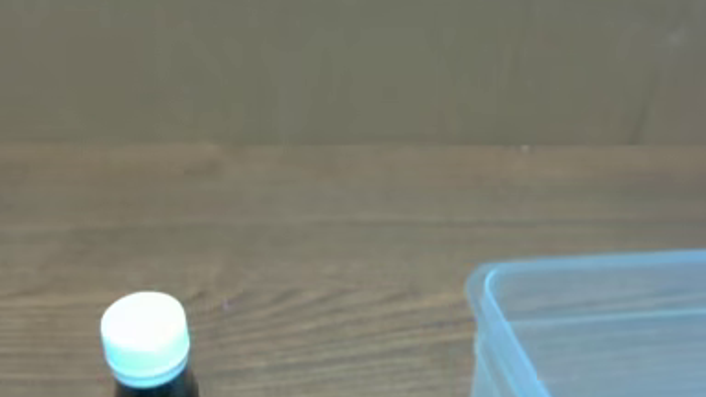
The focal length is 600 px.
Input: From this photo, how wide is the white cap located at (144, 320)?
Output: about 2.8 centimeters
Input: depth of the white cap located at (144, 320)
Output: about 20.5 centimeters
